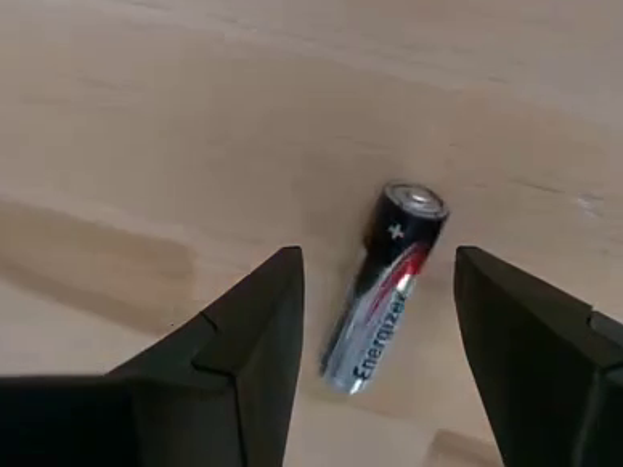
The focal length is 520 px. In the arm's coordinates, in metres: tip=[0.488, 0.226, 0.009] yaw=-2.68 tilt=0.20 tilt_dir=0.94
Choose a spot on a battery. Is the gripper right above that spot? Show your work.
Battery: pixel (411, 211)
Where the gripper would land: (391, 253)
Error right in the picture ≈ 0.004 m
Error up in the picture ≈ 0.010 m
Picture right, in the arm's axes = (cos(yaw), sin(yaw)) = (cos(-2.68), sin(-2.68)) = (-0.895, -0.445)
Picture up, in the arm's axes = (-sin(yaw), cos(yaw)) = (0.445, -0.895)
Move = error right × picture right + error up × picture up = 0.004 × (-0.895, -0.445) + 0.010 × (0.445, -0.895) = (0.001, -0.011) m
Goal = tip + move = (0.488, 0.226) + (0.001, -0.011) = (0.489, 0.215) m
Distance to move = √(0.001² + (-0.011)²) = 0.011 m
Lined up (within 0.02 m)? 0.011 < 0.02, so yes
